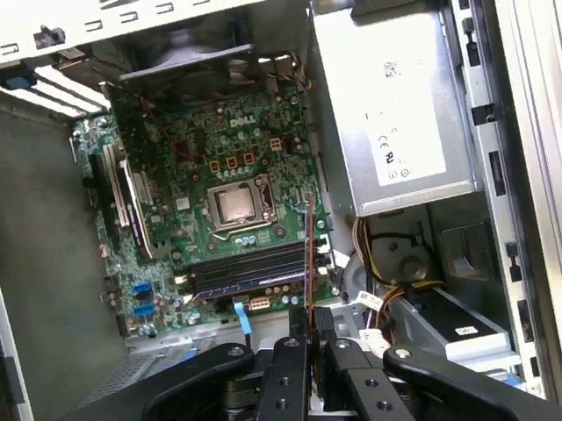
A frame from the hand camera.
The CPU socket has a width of 2.6 inches.
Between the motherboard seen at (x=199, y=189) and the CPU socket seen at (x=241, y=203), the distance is 1.9 inches.
